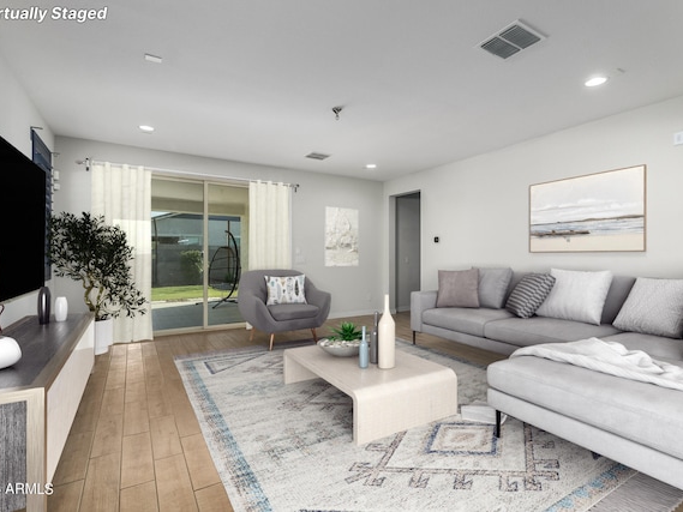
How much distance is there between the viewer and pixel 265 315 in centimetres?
408

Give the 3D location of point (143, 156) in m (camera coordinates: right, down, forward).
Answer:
(-2.50, -1.26, 4.76)

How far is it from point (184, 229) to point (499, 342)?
419 centimetres

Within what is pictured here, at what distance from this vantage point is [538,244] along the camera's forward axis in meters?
4.14

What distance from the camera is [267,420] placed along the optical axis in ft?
7.92

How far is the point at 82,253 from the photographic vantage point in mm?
3584

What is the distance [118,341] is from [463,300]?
409cm

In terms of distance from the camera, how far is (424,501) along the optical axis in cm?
159

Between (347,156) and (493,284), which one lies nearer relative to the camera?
(493,284)

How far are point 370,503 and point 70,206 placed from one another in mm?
4550

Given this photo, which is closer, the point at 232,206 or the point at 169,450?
the point at 169,450

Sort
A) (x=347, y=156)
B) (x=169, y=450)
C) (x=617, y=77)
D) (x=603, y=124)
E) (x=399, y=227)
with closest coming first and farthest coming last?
(x=169, y=450), (x=617, y=77), (x=603, y=124), (x=347, y=156), (x=399, y=227)

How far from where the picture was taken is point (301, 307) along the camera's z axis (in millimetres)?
4429

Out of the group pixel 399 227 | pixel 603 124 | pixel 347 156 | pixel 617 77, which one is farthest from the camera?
pixel 399 227

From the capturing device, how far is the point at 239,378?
322cm

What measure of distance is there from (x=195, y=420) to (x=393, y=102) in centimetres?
293

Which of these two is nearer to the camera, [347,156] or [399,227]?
[347,156]

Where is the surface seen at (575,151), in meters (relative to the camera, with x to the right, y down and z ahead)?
(2.46, -1.09, 3.81)

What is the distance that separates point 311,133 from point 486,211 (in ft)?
8.04

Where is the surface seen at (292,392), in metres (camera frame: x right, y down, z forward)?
(-0.38, 1.06, 2.86)

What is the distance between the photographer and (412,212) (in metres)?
7.08

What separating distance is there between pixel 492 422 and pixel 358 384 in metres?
0.92

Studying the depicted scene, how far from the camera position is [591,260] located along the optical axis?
3690 mm
